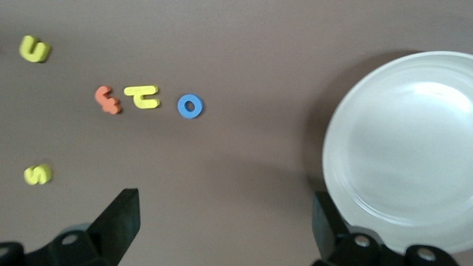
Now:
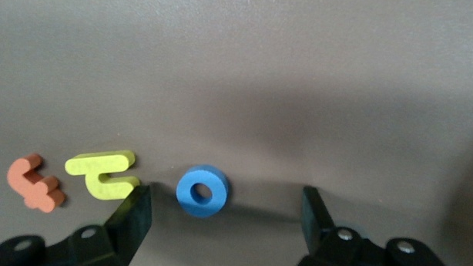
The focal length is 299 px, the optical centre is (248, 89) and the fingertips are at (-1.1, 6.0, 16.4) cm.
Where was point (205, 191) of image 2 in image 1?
[191, 105]
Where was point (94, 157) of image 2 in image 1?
[138, 86]
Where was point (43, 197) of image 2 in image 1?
[112, 106]
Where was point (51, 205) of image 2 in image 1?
[116, 110]
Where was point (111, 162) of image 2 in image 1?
[147, 89]
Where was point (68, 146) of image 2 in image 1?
[126, 80]
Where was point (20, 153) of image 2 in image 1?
[101, 84]
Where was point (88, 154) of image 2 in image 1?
[135, 85]
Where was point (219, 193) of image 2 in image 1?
[198, 106]
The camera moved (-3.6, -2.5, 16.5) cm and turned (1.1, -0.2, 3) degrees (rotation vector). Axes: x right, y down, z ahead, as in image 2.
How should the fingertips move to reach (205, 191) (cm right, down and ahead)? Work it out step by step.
Same point in image 1: (191, 105)
Lens distortion: small
Corrected for the turn = (191, 105) rotated by (-1.1, 0.2, -3) degrees = (193, 114)
Disparity in y = 114 - 191 = -77 px
Pixels from centre = 114 - 89 = 25 px
Depth = (focal length × move down - pixels from centre × move ahead) / disparity = (299 × (-2.5) - 25 × 16.5) / (-77) = (-747.5 - 412.5) / (-77) = -1160 / (-77) = 15.1 cm
Right of the camera = (x - centre x) × depth / focal length = (205 - 248) × 15.1 / 299 = -2.2 cm
Down from the camera = (y - centre y) × depth / focal length = (191 - 89) × 15.1 / 299 = 5.2 cm
From the fingertips = (right, down, depth) - fingertips = (-2.2, 5.2, 15.1) - (-1.1, 6.0, 16.4) = (-1.1, -0.8, -1.3) cm
Would closing now pinch that exact spot? yes
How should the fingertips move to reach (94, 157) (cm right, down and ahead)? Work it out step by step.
Same point in image 1: (138, 86)
Lens distortion: small
Corrected for the turn = (138, 86) rotated by (-1.1, 0.2, -3) degrees = (139, 97)
Disparity in y = 97 - 157 = -60 px
Pixels from centre = 97 - 89 = 8 px
Depth = (focal length × move down - pixels from centre × move ahead) / disparity = (299 × (-2.5) - 8 × 16.5) / (-60) = (-747.5 - 132) / (-60) = -879.5 / (-60) = 14.7 cm
Right of the camera = (x - centre x) × depth / focal length = (94 - 248) × 14.7 / 299 = -7.6 cm
Down from the camera = (y - centre y) × depth / focal length = (157 - 89) × 14.7 / 299 = 3.3 cm
From the fingertips = (right, down, depth) - fingertips = (-7.6, 3.3, 14.7) - (-1.1, 6.0, 16.4) = (-6.5, -2.7, -1.7) cm
Would closing now pinch that exact spot? no
